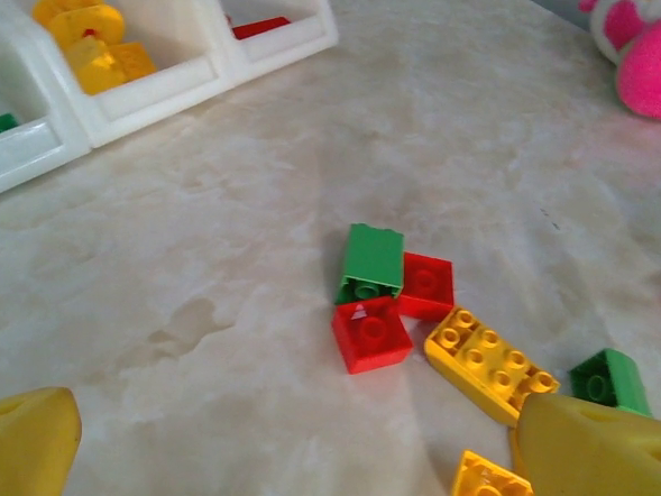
(1) If x runs from the photo's left edge rightward, is the yellow brick at (493, 373)'s x minus the green brick at (373, 274)'s x positive?
A) yes
B) no
Solution: A
(2) Which of the red studded plastic brick at (373, 338) or the yellow brick at (493, 373) could be slid right, as the camera sees it, without getting any closer to the other?
A) the red studded plastic brick
B) the yellow brick
Solution: B
(3) Sorting by position in the frame with the lowest in the image listed first, which of the yellow brick at (493, 373) or the green brick at (373, 274) comes first?
A) the yellow brick
B) the green brick
Solution: A
(4) If you convert top-origin pixel y to y-up coordinates using y' = height - y, which has the smaller y', the yellow brick at (493, 373) or the green brick at (373, 274)?
A) the green brick
B) the yellow brick
Solution: B
